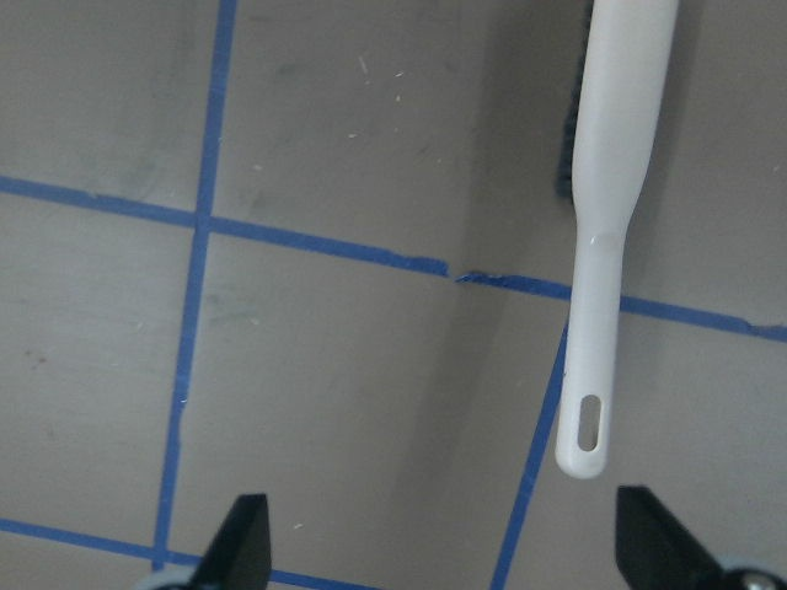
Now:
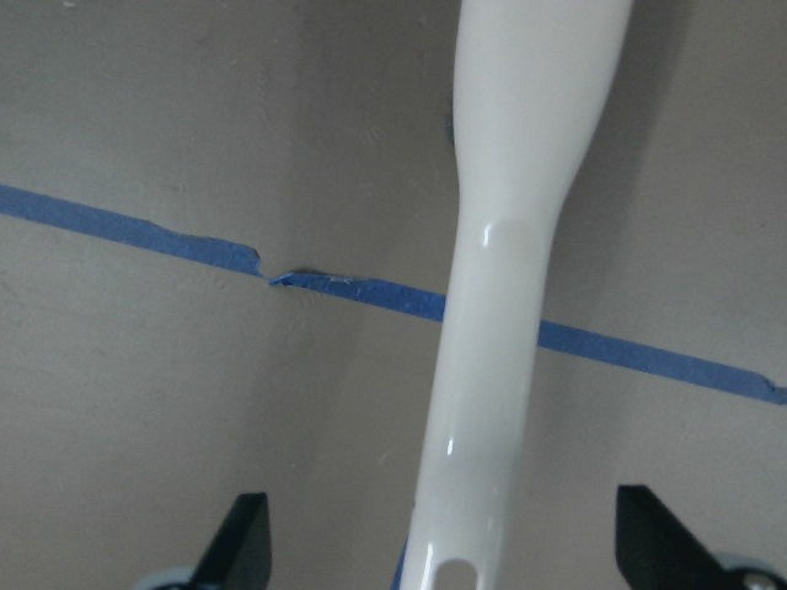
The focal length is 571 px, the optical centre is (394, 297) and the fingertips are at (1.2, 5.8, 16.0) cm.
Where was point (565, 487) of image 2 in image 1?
[629, 398]
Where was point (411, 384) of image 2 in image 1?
[535, 336]
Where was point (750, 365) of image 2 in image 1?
[735, 313]
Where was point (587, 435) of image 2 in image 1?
[641, 363]
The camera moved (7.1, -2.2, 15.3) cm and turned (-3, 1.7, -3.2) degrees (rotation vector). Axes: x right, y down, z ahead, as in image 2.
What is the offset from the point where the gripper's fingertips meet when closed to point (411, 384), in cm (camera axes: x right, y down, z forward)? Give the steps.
In image 1: (535, 336)
Lens distortion: small
Corrected for the turn = (535, 336) rotated by (3, -1.7, 3.2) degrees = (515, 313)
Disparity in x = 515 − 411 = 104 px
Pixels from centre = 515 − 394 = 121 px
Depth = (focal length × move right − pixels from centre × move ahead) ÷ disparity = (571 × 7.1 − 121 × 15.3) ÷ 104 = (4054.1 − 1851.3) ÷ 104 = 2202.8 ÷ 104 = 21.2 cm
Right of the camera = (x − centre x) × depth ÷ focal length = (411 − 394) × 21.2 ÷ 571 = 0.6 cm
Down from the camera = (y − centre y) × depth ÷ focal length = (384 − 297) × 21.2 ÷ 571 = 3.2 cm
Offset = (right, down, depth) − fingertips = (0.6, 3.2, 21.2) − (1.2, 5.8, 16.0) = (-0.6, -2.6, 5.2) cm
Between the fingers? no
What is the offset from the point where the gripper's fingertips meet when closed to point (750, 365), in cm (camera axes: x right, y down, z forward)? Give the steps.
In image 1: (735, 313)
Lens distortion: small
Corrected for the turn = (735, 313) rotated by (3, -1.7, 3.2) degrees = (712, 301)
Disparity in y = 301 − 365 = -64 px
Pixels from centre = 301 − 297 = 4 px
Depth = (focal length × move down − pixels from centre × move ahead) ÷ disparity = (571 × (-2.2) − 4 × 15.3) ÷ (-64) = (-1256.2 − 61.2) ÷ (-64) = -1317.4 ÷ (-64) = 20.6 cm
Right of the camera = (x − centre x) × depth ÷ focal length = (750 − 394) × 20.6 ÷ 571 = 12.8 cm
Down from the camera = (y − centre y) × depth ÷ focal length = (365 − 297) × 20.6 ÷ 571 = 2.5 cm
Offset = (right, down, depth) − fingertips = (12.8, 2.5, 20.6) − (1.2, 5.8, 16.0) = (11.6, -3.3, 4.6) cm
Between the fingers? no
